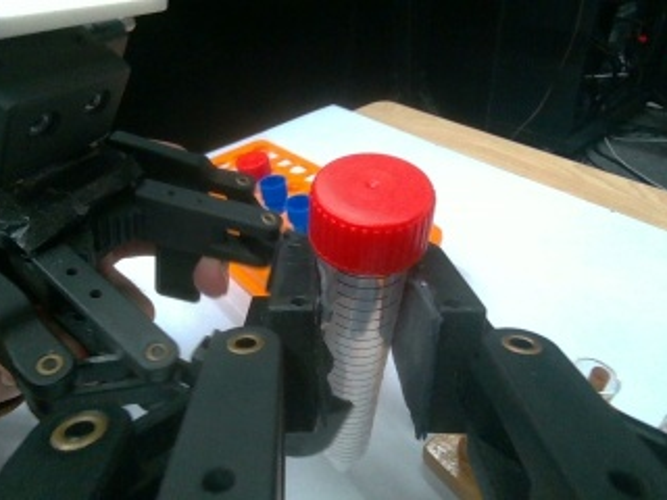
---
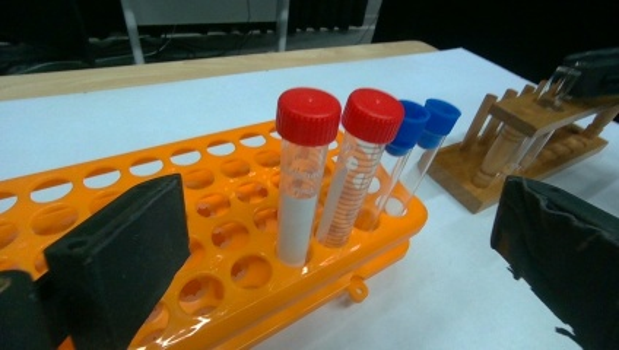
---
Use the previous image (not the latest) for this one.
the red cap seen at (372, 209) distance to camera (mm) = 67
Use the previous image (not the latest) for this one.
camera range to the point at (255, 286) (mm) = 328
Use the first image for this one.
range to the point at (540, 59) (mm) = 1414
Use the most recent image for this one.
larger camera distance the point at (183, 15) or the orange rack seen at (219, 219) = point at (183, 15)
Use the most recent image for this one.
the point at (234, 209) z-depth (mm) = 167
